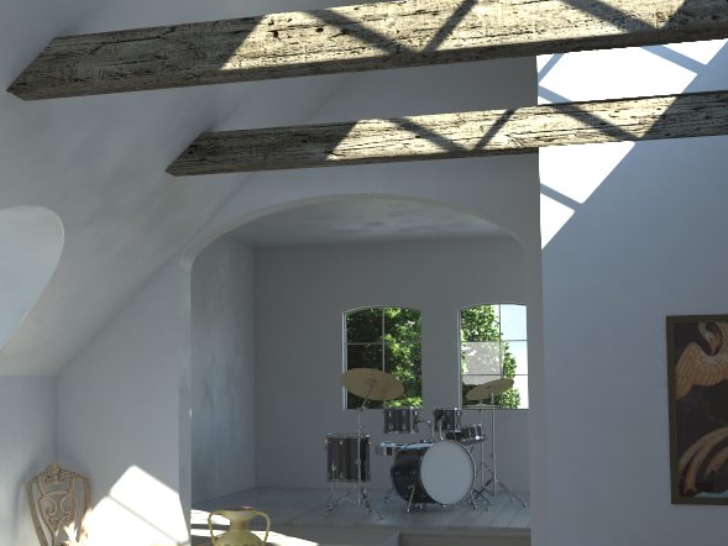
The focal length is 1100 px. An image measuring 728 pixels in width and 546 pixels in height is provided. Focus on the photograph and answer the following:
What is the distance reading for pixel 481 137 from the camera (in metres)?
6.62

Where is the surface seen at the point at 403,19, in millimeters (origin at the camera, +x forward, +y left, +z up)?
(4717, -163, 1072)

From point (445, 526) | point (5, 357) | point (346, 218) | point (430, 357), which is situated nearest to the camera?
point (5, 357)

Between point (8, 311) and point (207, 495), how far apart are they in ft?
16.4

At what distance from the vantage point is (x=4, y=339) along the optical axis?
7184 millimetres

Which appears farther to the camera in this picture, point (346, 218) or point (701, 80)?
point (346, 218)

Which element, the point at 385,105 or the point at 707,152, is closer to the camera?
the point at 707,152

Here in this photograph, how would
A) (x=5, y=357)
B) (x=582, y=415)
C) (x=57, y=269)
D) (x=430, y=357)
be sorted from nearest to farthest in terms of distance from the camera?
1. (x=582, y=415)
2. (x=57, y=269)
3. (x=5, y=357)
4. (x=430, y=357)

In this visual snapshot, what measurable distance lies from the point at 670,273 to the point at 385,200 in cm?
436

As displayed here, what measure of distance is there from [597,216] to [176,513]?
3835mm

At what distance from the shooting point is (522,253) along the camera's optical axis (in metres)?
12.9

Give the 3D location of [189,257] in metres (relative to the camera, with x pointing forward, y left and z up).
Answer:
(8.40, 1.34, 0.12)

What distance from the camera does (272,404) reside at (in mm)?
13325

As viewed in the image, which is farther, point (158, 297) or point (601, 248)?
point (158, 297)

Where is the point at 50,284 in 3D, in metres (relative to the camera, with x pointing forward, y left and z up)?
(7.04, 2.05, -0.07)

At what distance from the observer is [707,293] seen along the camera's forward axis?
6.25 m

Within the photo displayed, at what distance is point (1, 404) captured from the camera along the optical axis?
755 cm

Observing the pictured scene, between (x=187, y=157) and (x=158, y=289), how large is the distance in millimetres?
1613

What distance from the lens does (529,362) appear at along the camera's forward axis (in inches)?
302

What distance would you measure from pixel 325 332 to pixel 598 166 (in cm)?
719

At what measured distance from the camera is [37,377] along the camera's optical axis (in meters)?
8.08

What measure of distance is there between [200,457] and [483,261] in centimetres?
406

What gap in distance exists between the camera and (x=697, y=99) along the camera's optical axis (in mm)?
6387
